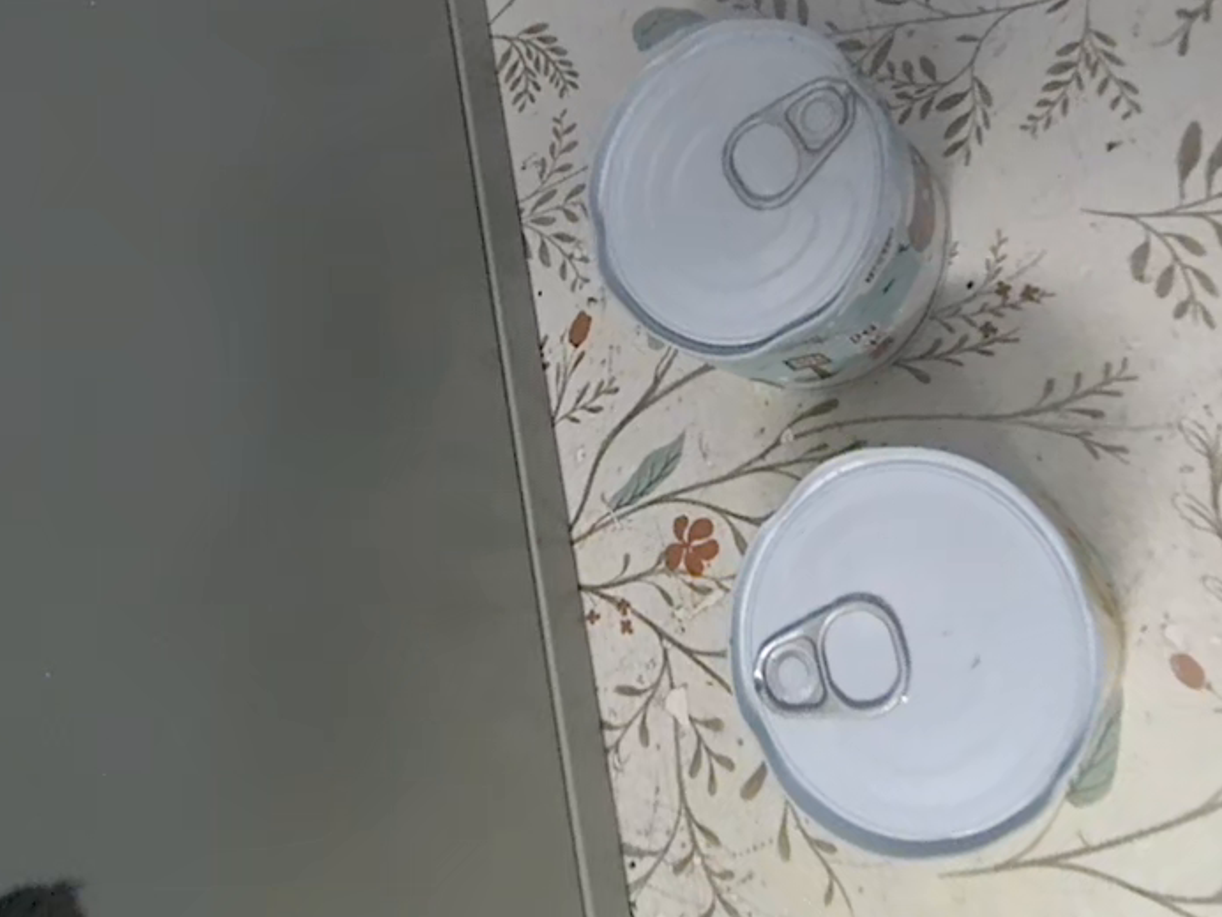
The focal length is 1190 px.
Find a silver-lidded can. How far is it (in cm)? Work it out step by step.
Position in the image: (760, 186)
Edges: (698, 355), (843, 64)
Apparent size = sqrt((843 - 698)^2 + (355 - 64)^2) = 325 px
Physical size ≈ 7.0 cm
Distance from the camera = focal length * physical size / apparent size = 1190 * 7.0 / 325 = 25.6 cm
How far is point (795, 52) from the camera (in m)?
0.28
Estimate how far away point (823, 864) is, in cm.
29.6
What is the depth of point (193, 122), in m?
0.25
